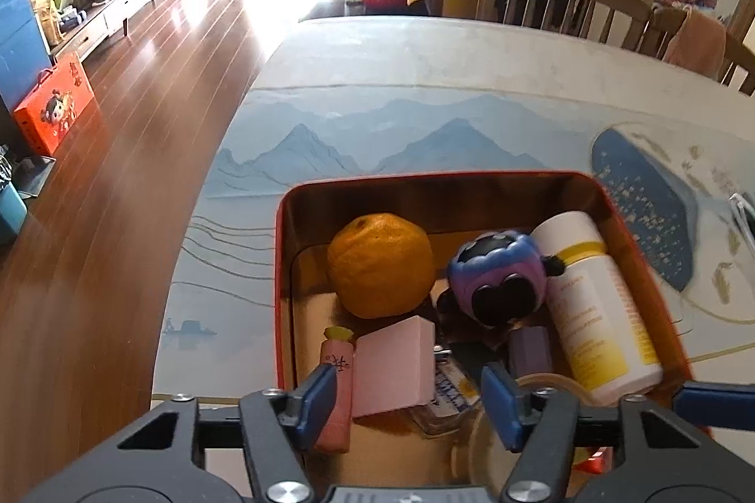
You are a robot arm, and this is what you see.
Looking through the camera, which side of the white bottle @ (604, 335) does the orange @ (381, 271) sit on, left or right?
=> left
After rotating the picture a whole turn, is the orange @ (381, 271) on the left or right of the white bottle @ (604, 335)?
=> left
